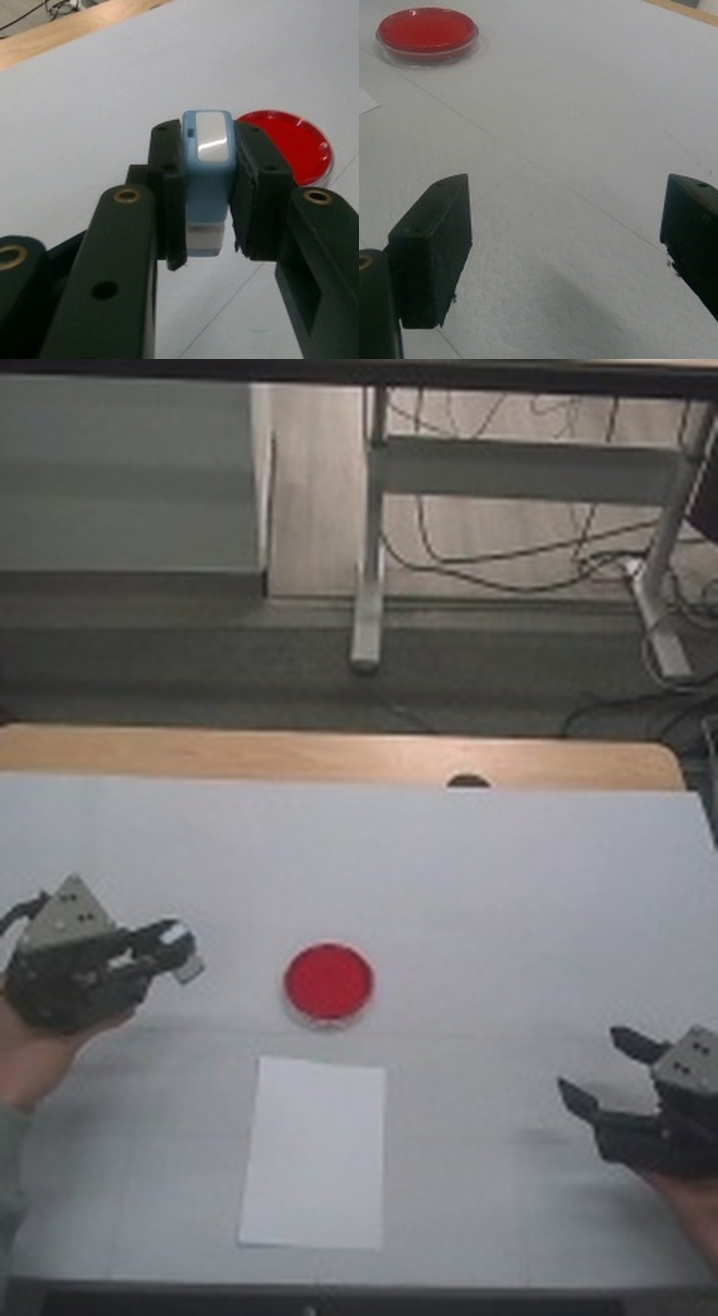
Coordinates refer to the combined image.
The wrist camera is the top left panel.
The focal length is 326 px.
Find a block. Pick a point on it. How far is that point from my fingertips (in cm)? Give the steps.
Where the fingertips would meet: at (196, 165), depth ~ 10.8 cm
Block: at (205, 175), depth ~ 10.0 cm
Forward = object depth - fingertip depth = 10.0 - 10.8 = -0.8 cm
Right of the fingertips ~ 0.2 cm
Down from the fingertips ~ 0.3 cm
Straight-line distance = sqrt(forward**2 + right**2 + down**2) = sqrt((-0.8)**2 + 0.2**2 + 0.3**2) = 0.9 cm
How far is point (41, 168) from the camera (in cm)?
23.3
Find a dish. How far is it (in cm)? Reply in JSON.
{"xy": [293, 147], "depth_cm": 23.5}
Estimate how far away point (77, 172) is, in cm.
23.1
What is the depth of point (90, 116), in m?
0.272
